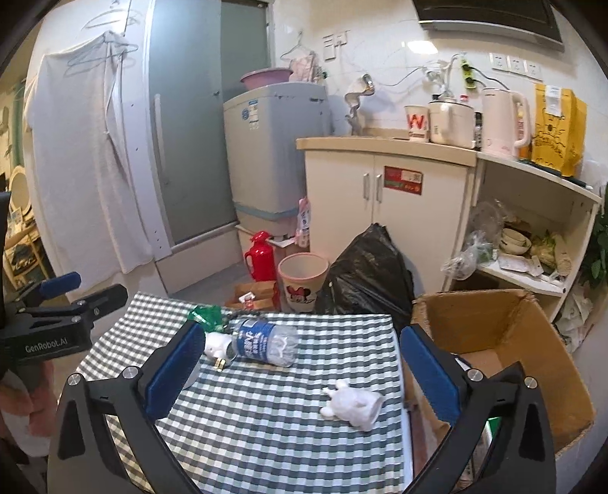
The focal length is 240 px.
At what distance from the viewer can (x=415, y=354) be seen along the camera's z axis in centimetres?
8.9

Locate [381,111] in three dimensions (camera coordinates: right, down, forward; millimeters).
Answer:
(400, -706, 1037)

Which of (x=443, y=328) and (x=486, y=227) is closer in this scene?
(x=443, y=328)

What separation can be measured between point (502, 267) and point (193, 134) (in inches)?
61.85

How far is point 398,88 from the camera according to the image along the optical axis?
0.910 metres

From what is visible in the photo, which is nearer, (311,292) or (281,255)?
(311,292)

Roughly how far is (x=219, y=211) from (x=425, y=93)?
1343 millimetres

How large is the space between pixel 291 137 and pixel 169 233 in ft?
2.829

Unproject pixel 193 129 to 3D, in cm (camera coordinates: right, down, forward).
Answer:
(-62.4, -67.1, 111.7)

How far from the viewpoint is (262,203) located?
116.3cm

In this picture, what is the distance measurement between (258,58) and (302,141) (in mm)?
951

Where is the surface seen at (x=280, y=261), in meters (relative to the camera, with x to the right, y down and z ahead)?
(-0.121, 0.073, 1.214)

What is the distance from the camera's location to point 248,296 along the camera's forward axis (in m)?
0.890

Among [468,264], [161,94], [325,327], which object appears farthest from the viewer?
[161,94]

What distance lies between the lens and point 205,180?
1.273 metres

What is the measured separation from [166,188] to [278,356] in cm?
119.9

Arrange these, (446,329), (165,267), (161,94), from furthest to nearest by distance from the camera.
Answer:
(165,267)
(161,94)
(446,329)

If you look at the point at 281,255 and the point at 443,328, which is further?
the point at 281,255

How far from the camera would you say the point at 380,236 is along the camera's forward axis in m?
0.785

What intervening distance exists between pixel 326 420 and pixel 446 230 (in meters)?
0.669

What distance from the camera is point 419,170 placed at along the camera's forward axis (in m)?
0.662

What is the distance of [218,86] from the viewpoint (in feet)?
3.670

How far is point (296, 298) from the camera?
3.519 feet
